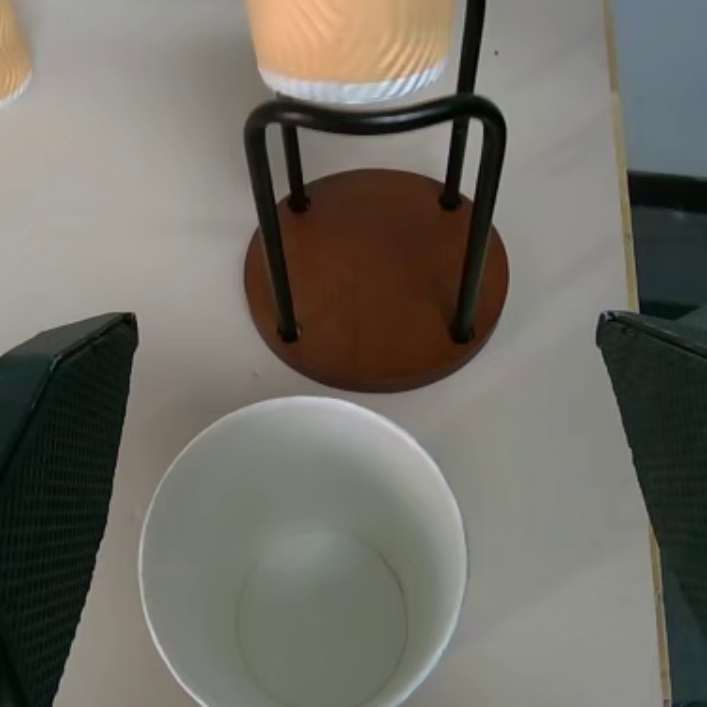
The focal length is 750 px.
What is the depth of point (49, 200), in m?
0.34
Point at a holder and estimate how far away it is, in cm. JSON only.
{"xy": [377, 320], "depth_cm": 27.7}
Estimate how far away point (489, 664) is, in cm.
22.0
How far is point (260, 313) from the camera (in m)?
0.28
